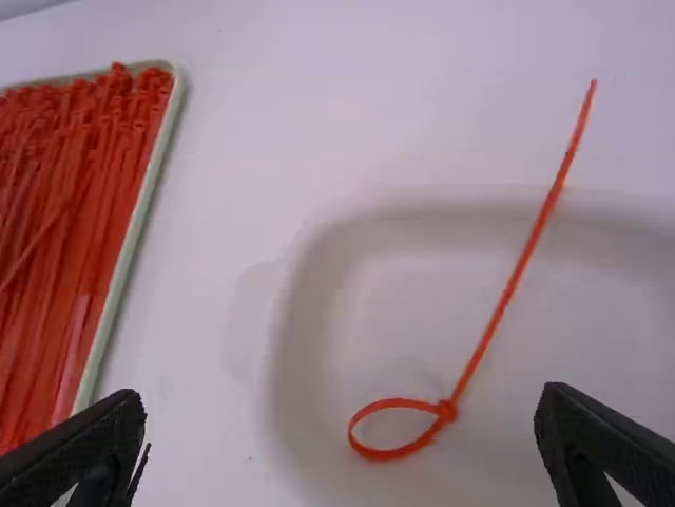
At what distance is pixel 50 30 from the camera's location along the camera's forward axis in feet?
1.47

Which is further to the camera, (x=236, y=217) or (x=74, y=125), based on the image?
(x=74, y=125)

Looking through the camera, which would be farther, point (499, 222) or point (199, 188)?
point (199, 188)

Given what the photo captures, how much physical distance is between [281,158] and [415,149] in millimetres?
91

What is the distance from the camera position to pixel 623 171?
204 millimetres

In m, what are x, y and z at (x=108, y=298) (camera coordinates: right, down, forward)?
(-0.156, 0.027, 0.278)

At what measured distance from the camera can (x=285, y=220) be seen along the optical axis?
263 mm

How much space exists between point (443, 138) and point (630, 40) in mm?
111

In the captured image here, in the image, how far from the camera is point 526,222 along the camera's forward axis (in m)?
0.19

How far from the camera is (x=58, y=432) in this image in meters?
0.07

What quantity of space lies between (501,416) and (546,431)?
0.343 ft

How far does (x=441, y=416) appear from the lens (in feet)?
0.64

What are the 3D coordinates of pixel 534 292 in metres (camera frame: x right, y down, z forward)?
(0.094, 0.016, 0.199)

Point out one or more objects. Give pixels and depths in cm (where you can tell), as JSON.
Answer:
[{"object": "white dish", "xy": [317, 265], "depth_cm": 21.4}, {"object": "looped cable tie", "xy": [493, 318]}]

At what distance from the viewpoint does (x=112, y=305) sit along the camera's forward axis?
27.9 cm

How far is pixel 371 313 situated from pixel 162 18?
350 millimetres

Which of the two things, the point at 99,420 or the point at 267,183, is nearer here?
the point at 99,420

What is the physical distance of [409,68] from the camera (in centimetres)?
26.8
